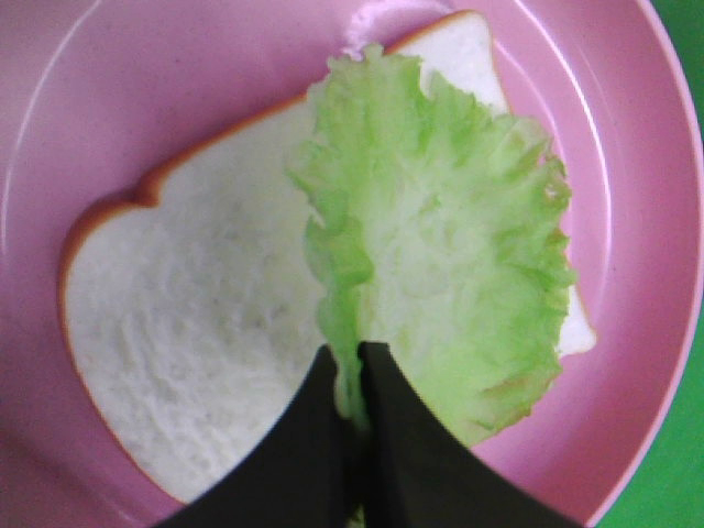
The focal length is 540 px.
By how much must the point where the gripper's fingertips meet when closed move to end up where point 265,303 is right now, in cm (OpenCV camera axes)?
(-2.0, -1.7, 0.7)

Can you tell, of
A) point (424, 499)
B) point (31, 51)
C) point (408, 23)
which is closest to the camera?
point (424, 499)

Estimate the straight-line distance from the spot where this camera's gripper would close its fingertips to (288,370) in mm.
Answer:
18

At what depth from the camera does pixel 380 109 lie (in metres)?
0.126

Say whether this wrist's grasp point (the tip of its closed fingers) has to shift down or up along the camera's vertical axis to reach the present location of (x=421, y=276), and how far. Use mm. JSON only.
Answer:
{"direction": "up", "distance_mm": 23}

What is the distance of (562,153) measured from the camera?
0.175 meters

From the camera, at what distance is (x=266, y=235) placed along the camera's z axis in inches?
5.03

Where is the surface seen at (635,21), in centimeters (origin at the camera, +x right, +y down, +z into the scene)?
(8.0, -6.2, 15.4)

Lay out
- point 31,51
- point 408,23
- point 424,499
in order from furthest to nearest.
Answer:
point 408,23 → point 31,51 → point 424,499

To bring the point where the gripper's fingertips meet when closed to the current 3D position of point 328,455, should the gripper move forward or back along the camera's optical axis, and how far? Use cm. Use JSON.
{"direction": "back", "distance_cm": 4.5}

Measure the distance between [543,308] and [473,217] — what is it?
0.033 meters

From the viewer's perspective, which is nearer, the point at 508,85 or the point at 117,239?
the point at 117,239

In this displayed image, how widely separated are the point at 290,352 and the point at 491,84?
0.089m

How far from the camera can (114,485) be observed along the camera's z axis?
132 mm

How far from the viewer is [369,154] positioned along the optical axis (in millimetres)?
125

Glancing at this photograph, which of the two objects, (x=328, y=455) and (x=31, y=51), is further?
(x=31, y=51)

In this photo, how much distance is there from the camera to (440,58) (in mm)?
142

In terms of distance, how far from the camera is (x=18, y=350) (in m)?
0.124

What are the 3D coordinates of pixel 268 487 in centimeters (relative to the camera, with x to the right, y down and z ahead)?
(-1.0, 3.1, 6.7)

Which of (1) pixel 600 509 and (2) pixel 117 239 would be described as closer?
(2) pixel 117 239

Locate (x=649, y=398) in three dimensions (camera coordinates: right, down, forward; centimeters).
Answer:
(9.5, 5.0, 17.4)

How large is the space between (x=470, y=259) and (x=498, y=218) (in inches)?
0.53

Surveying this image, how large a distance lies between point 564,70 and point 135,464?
0.161m

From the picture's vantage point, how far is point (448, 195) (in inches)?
5.35

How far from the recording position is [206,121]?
0.139 metres
